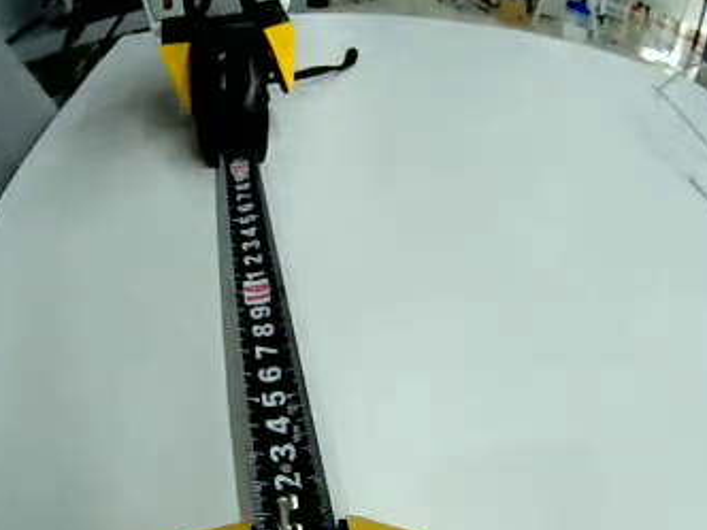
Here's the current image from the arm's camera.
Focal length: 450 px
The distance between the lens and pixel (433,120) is 31.9 centimetres.
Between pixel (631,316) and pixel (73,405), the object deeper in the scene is pixel (631,316).
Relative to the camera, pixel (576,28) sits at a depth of 353.1 centimetres.
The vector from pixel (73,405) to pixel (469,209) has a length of 21.6 centimetres.
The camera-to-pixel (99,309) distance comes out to 17.5 centimetres.
